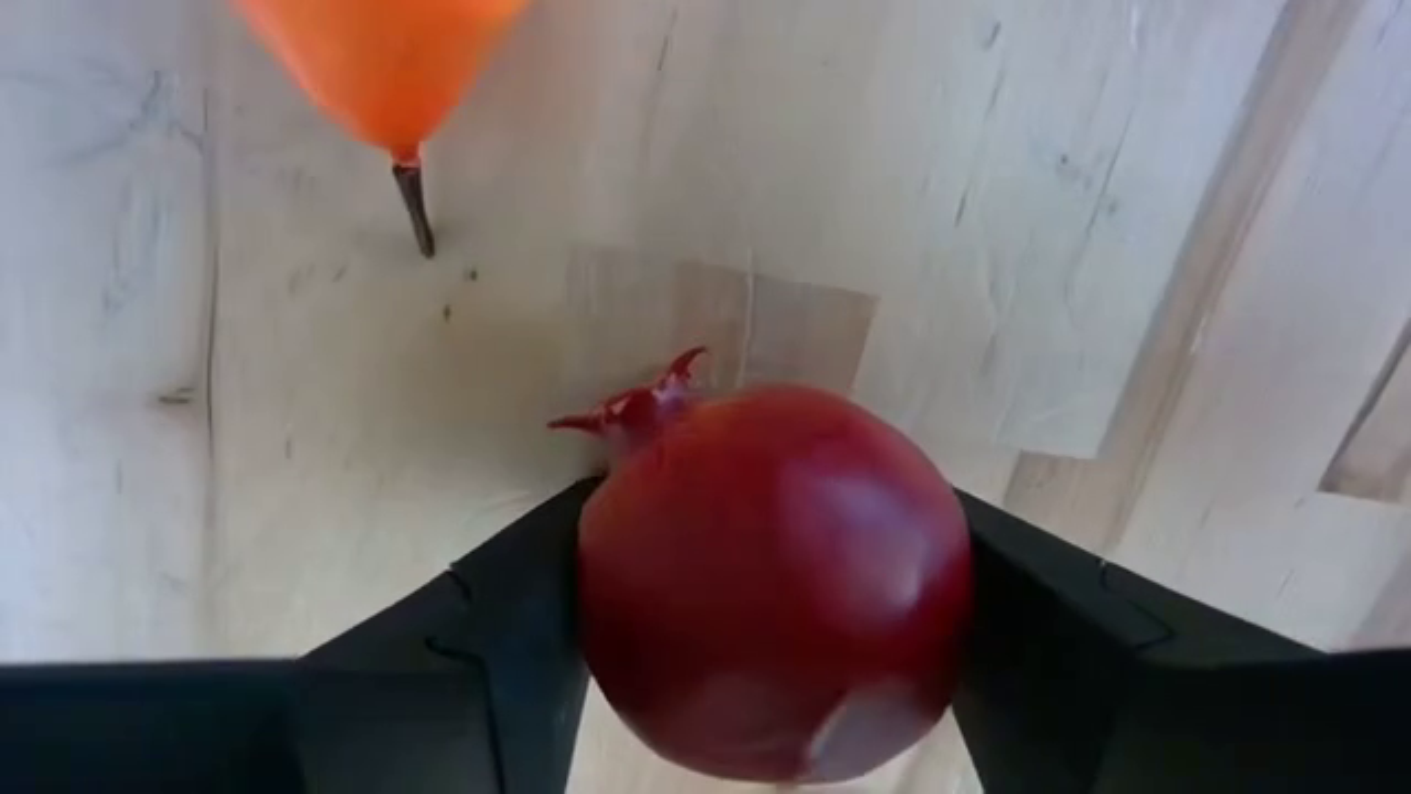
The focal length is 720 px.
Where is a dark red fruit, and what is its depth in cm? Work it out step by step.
Location: (770, 585)
Edge pixels: (578, 590), (969, 537)
Size in pixels = sqrt((969 - 578)**2 + (590 - 537)**2) = 395 px
Actual size ~ 4.4 cm
Distance from the camera = focal length * actual size / size in pixels = 720 * 4.4 / 395 = 8.0 cm
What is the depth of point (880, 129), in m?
0.093
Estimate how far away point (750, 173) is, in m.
0.094
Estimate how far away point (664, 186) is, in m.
0.093
